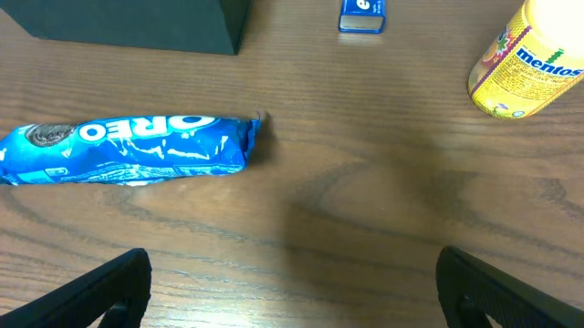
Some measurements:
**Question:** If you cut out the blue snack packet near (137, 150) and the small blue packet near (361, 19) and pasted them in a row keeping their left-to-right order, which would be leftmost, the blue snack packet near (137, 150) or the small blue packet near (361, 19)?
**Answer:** the blue snack packet

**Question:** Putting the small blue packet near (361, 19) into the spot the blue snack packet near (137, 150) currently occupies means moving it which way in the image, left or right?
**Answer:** left

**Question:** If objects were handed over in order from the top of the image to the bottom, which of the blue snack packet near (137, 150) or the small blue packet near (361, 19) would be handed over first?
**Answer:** the small blue packet

